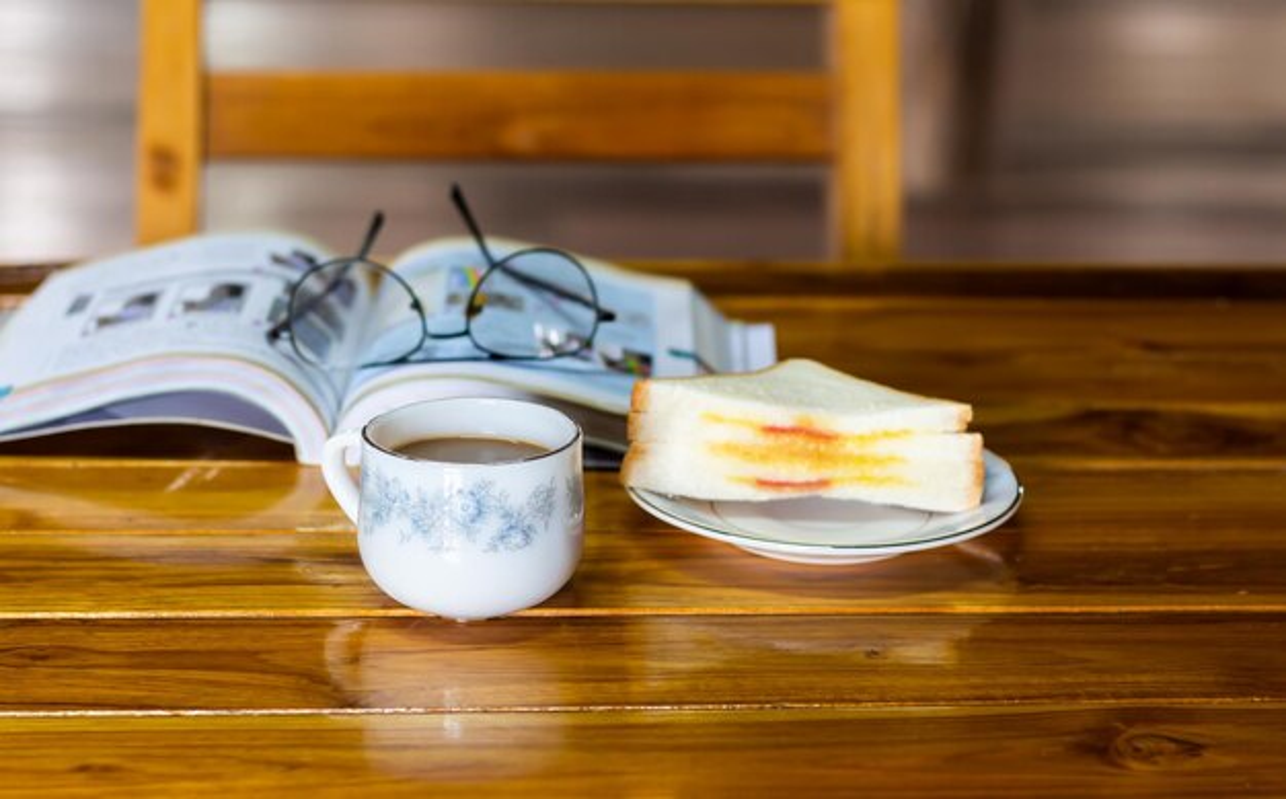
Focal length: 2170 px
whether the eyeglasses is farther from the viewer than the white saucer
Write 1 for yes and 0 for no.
1
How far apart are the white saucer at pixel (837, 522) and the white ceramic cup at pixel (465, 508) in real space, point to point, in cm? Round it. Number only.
15
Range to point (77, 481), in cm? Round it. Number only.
84
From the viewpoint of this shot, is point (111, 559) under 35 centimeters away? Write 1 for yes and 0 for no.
0
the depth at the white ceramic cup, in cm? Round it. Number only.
71
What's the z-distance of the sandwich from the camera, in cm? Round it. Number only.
78
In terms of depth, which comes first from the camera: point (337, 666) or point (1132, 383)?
point (337, 666)
